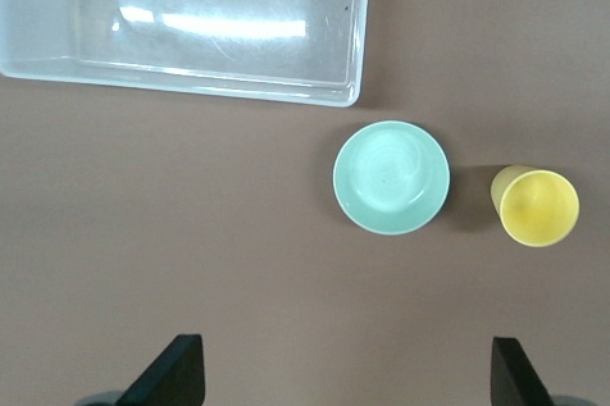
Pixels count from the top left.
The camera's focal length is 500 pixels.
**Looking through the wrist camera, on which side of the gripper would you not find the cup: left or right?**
left

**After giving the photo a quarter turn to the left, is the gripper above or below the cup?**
below

